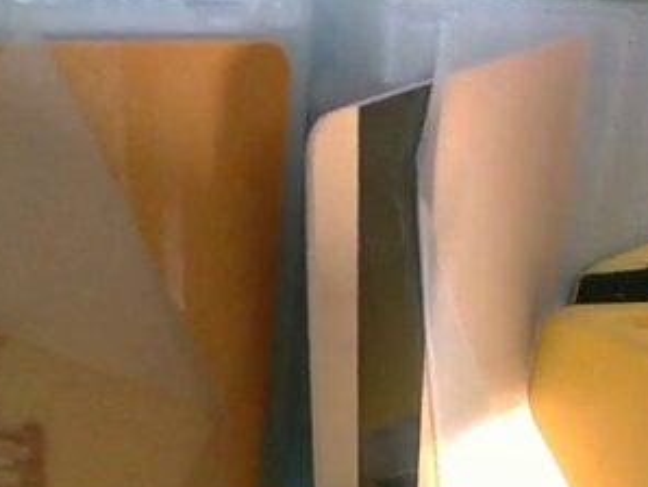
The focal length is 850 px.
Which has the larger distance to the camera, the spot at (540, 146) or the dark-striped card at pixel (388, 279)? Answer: The spot at (540, 146).
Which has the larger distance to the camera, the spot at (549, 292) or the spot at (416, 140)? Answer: The spot at (549, 292).
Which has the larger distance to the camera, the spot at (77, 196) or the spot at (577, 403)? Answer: The spot at (577, 403).
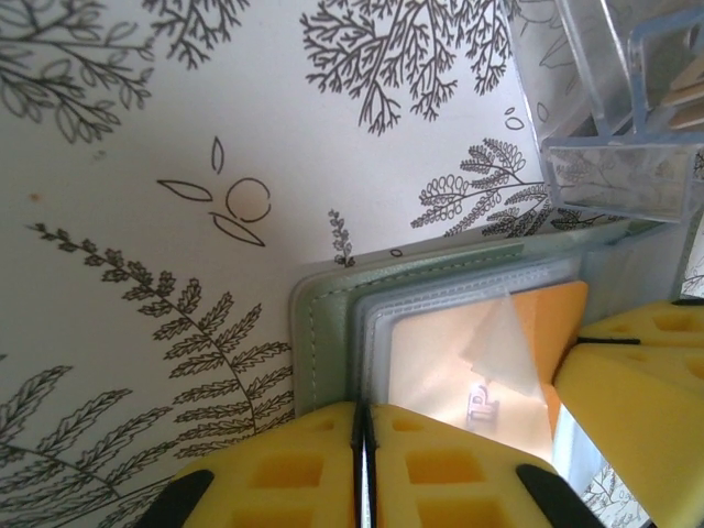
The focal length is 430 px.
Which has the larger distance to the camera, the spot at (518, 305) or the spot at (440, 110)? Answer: The spot at (518, 305).
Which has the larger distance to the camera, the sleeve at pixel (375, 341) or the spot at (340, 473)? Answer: The sleeve at pixel (375, 341).
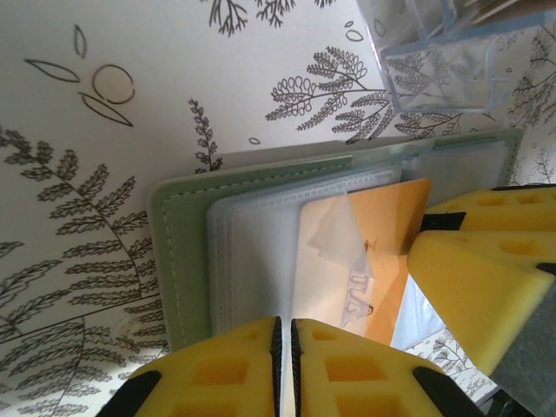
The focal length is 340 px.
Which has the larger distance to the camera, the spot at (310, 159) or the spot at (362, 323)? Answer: The spot at (362, 323).
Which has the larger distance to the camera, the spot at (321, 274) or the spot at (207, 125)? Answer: The spot at (321, 274).
